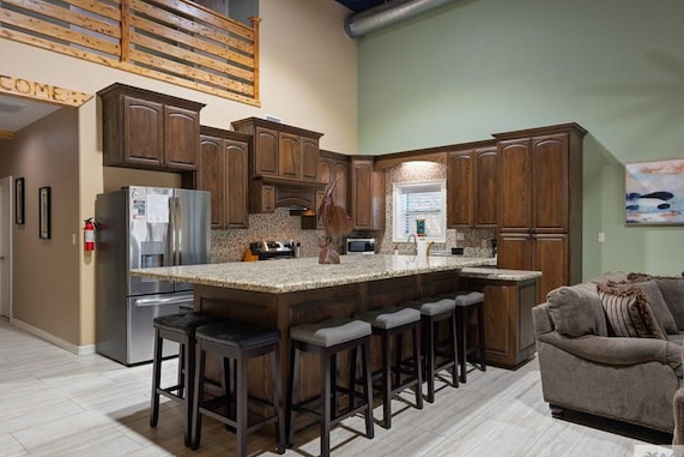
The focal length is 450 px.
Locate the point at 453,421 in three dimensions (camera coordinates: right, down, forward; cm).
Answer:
(75, 130, 299)

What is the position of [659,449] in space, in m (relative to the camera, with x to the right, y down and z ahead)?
(1.87, 1.30, 2.62)

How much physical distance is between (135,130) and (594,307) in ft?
14.6

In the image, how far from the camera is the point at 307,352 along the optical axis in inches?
101

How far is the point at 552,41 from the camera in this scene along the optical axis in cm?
601

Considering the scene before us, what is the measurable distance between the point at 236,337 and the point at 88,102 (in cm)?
366

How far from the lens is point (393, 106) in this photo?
773 centimetres

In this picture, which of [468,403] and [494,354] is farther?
[494,354]

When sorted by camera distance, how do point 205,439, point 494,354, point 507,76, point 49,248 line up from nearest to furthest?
point 205,439 < point 494,354 < point 49,248 < point 507,76

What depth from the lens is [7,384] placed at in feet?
12.4

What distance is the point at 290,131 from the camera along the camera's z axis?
20.7 ft

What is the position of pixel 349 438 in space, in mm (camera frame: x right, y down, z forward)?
(45, 1291, 2735)

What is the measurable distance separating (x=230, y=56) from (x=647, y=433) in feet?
20.0

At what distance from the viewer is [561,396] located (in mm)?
3031

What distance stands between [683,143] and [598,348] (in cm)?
359

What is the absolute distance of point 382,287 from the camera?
3.51 m

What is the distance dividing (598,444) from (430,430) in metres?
0.99

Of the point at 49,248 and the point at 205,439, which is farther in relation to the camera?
the point at 49,248

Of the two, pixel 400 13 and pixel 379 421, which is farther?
pixel 400 13

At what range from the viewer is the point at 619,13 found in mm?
5505

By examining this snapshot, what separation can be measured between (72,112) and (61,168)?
668 millimetres

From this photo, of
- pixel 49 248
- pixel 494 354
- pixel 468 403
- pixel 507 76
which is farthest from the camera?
pixel 507 76

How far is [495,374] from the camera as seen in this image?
13.0ft
